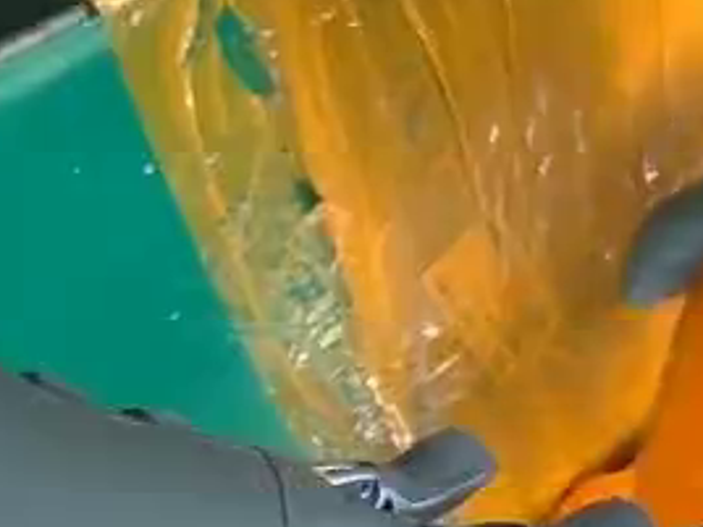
> Give the depth of the spot at pixel (588, 397) relative to the camera. Give it in cm. Digits only.
46.8
> Which of these is closer to the viewer: the spot at pixel (6, 51) or the spot at pixel (292, 184)?
spot at pixel (6, 51)
> Compared to the spot at pixel (310, 302), how much farther from the lens is the spot at pixel (588, 258) (cm)? Digits only.
7.1
> Who's closer to the camera, the spot at pixel (497, 415) or the spot at pixel (156, 24)?
spot at pixel (156, 24)
> Give an estimate of the distance between the spot at pixel (6, 51) and the spot at pixel (497, 415). Give it in cm. Digits only.
23.7
